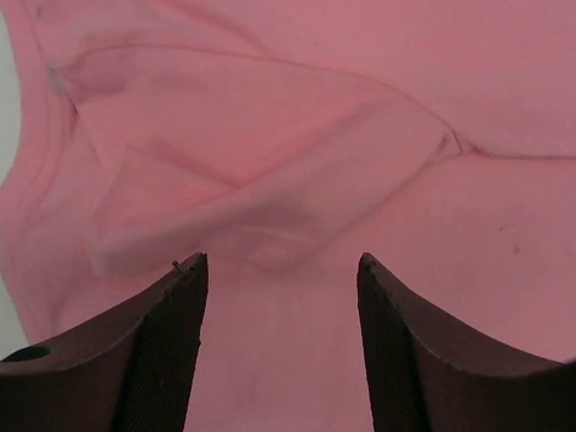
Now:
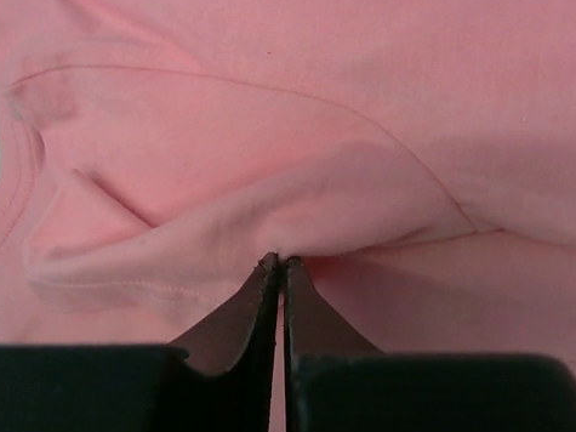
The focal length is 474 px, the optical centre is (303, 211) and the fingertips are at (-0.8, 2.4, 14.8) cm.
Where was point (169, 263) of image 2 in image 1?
[257, 217]
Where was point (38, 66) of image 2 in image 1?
[99, 43]
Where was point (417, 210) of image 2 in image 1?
[437, 145]
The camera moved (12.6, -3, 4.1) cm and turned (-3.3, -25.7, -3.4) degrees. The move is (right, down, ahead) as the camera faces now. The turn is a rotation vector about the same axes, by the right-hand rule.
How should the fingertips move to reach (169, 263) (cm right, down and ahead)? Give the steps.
Same point in image 1: (257, 217)
Lens distortion: small
With the camera's turn undone = (257, 217) rotated by (3.3, 25.7, 3.4) degrees = (478, 193)
Shift in x = 478 - 169 = 309 px
Pixels from centre = 478 - 303 = 175 px
Depth = (focal length · move right - pixels from centre · move ahead) / shift = (474 · 12.6 - 175 · 4.1) / 309 = (5972.4 - 717.5) / 309 = 5254.9 / 309 = 17.0 cm
Right of the camera = (x - centre x) · depth / focal length = (169 - 303) · 17.0 / 474 = -4.8 cm
Down from the camera = (y - centre y) · depth / focal length = (263 - 211) · 17.0 / 474 = 1.9 cm
From the fingertips = (right, down, depth) - fingertips = (-4.8, 1.9, 17.0) - (-0.8, 2.4, 14.8) = (-4.0, -0.5, 2.2) cm
Between the fingers? no
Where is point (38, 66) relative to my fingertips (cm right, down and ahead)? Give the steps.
Same point in image 1: (99, 43)
Lens distortion: small
With the camera's turn undone = (99, 43) rotated by (3.3, 25.7, 3.4) degrees = (331, 21)
Shift in x = 331 - 38 = 293 px
Pixels from centre = 331 - 303 = 28 px
Depth = (focal length · move right - pixels from centre · move ahead) / shift = (474 · 12.6 - 28 · 4.1) / 293 = (5972.4 - 114.8) / 293 = 5857.6 / 293 = 20.0 cm
Right of the camera ≈ -11.4 cm
Down from the camera ≈ -6.2 cm
From the fingertips = (right, down, depth) - fingertips = (-11.4, -6.2, 20.0) - (-0.8, 2.4, 14.8) = (-10.6, -8.6, 5.2) cm
Between the fingers? no
